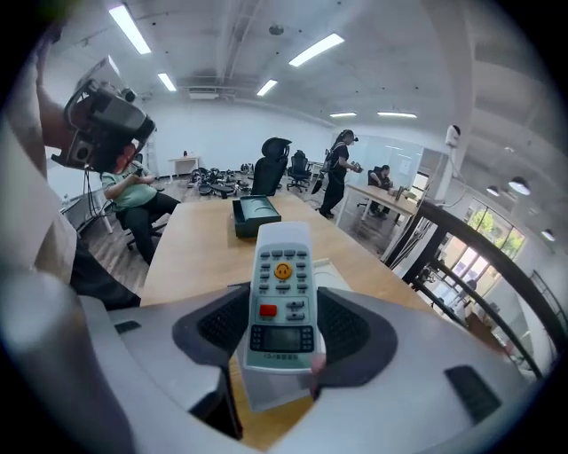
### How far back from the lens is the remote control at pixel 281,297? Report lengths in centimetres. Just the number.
9.5

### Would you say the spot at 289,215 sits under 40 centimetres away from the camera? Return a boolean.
false

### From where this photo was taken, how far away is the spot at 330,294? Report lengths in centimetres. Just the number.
7.8

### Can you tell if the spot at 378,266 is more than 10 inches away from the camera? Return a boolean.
true

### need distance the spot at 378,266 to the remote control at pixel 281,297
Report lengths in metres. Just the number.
0.524

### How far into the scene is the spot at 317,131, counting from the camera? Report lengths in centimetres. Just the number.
550.6

